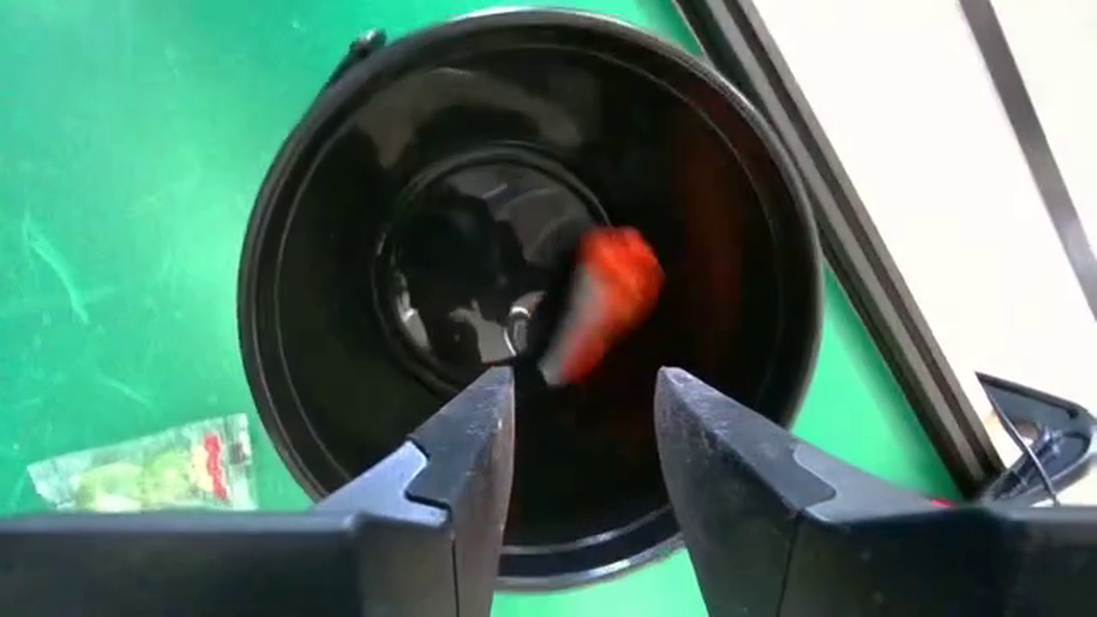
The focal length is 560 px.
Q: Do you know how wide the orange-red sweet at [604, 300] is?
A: I'd say 0.03 metres.
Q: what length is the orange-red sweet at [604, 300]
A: Best guess, 0.07 metres.
